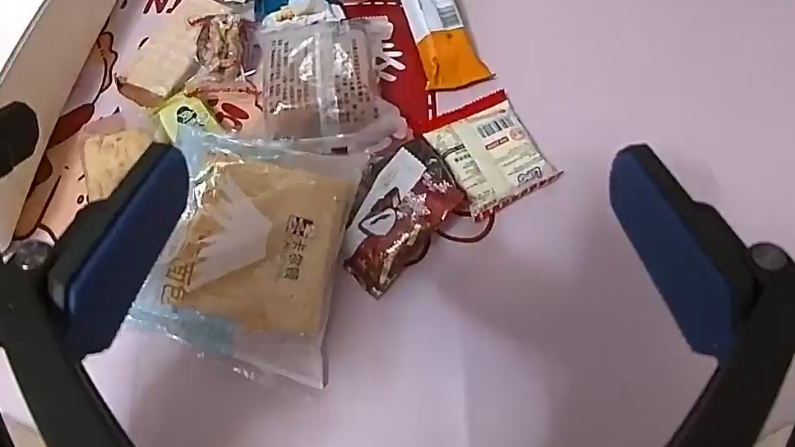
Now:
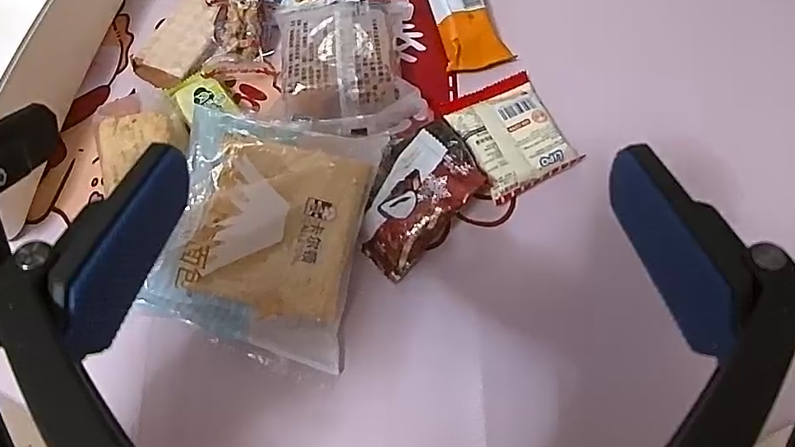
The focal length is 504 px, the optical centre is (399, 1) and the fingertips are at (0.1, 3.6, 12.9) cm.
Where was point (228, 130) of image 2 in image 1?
[211, 149]
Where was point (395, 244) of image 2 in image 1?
[376, 260]
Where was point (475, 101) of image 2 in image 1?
[454, 119]
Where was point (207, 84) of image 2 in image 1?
[190, 103]
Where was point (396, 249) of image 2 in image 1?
[377, 265]
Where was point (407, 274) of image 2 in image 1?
[388, 289]
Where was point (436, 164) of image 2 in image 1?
[415, 182]
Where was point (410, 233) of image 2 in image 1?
[390, 250]
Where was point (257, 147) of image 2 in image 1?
[240, 166]
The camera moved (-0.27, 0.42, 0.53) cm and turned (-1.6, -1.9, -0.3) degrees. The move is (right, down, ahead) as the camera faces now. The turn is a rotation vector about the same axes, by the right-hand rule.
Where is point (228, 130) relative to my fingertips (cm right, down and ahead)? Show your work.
Match in image 1: (211, 149)
Lens distortion: too large to triangulate
Estimated depth ≈ 29.9 cm
Right of the camera ≈ -10.9 cm
Down from the camera ≈ 8.2 cm
From the fingertips = (right, down, depth) - fingertips = (-10.9, 8.2, 29.9) - (0.1, 3.6, 12.9) = (-11.0, 4.6, 17.0) cm
Between the fingers? no
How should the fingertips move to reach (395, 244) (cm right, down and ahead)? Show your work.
Match in image 1: (376, 260)
Lens distortion: too large to triangulate
Estimated depth ≈ 26.4 cm
Right of the camera ≈ -0.2 cm
Down from the camera ≈ 13.9 cm
From the fingertips = (right, down, depth) - fingertips = (-0.2, 13.9, 26.4) - (0.1, 3.6, 12.9) = (-0.3, 10.3, 13.5) cm
Between the fingers? no
